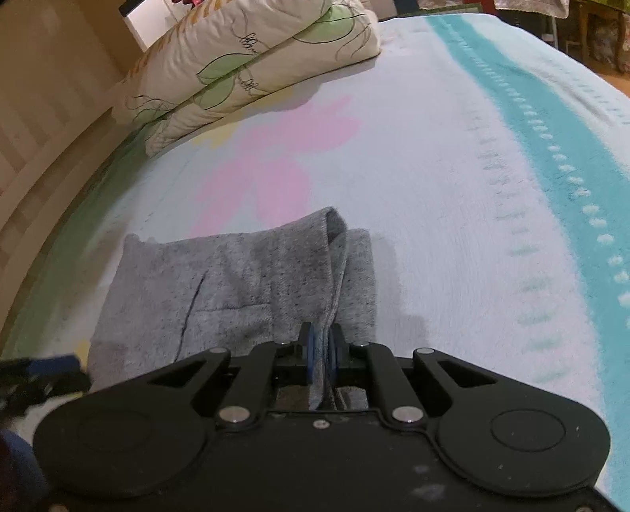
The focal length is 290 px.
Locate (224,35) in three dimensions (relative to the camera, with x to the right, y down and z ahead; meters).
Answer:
(-0.193, -0.460, 0.471)

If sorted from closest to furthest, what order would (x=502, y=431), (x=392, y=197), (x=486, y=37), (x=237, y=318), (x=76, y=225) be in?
(x=502, y=431) → (x=237, y=318) → (x=392, y=197) → (x=486, y=37) → (x=76, y=225)

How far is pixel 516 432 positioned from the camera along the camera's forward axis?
42 millimetres

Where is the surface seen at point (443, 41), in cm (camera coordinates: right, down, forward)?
(30.3, -52.0, 52.6)

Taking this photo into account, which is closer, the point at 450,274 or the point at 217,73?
the point at 450,274

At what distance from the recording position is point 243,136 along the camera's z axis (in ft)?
1.66

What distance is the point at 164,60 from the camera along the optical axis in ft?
1.73

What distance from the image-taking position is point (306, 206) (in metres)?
0.31

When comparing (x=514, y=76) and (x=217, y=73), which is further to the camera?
(x=217, y=73)

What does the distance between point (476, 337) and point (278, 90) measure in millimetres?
643

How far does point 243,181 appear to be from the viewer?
15.60 inches

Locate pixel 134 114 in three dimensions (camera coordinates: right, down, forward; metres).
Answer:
(-0.483, -0.378, 0.615)

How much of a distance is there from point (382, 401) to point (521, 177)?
0.881ft

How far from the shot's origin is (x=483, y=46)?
458 mm

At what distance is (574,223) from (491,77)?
0.34 meters

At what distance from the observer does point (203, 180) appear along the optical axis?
0.45m

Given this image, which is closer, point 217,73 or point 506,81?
point 506,81

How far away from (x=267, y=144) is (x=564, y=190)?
410 millimetres

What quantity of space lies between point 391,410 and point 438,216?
212mm

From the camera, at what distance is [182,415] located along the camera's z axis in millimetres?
52

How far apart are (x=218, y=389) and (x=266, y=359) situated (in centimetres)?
1.7

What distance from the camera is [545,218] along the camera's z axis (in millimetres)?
191

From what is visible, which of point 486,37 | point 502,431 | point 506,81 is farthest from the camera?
point 486,37
